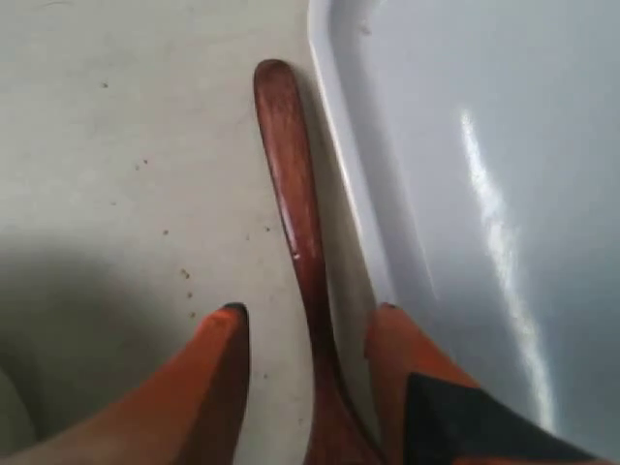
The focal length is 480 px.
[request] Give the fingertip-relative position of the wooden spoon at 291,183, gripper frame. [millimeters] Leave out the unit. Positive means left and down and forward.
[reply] (+7, -28, +39)
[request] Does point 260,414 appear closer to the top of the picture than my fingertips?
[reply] no
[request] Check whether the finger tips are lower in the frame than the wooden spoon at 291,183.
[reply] yes
